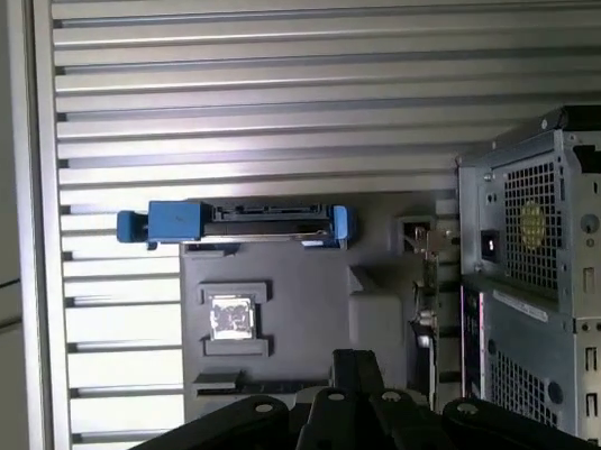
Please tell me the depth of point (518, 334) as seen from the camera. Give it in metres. The depth is 0.259 m.
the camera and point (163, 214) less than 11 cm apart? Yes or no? No
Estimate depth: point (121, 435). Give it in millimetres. Close to 387 mm.
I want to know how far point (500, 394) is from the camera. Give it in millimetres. Its depth is about 291 mm.
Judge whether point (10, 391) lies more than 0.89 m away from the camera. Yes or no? Yes
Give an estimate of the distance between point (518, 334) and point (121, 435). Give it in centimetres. Estimated: 33.3 cm.
